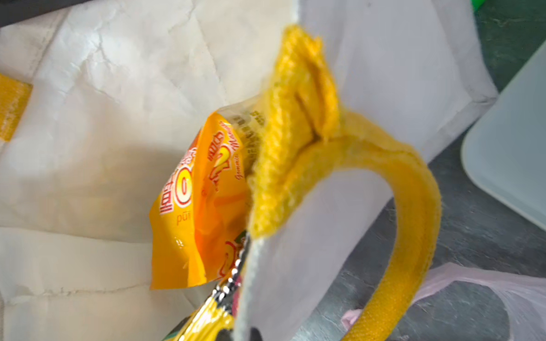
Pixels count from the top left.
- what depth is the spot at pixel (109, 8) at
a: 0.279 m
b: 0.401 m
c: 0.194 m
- c
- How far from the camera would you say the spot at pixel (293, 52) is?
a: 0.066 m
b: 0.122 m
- a
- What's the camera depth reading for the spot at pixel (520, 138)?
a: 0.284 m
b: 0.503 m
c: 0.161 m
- a
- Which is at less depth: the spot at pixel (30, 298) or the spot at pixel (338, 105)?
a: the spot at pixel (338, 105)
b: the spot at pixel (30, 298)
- a
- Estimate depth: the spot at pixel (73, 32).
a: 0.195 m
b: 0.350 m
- a
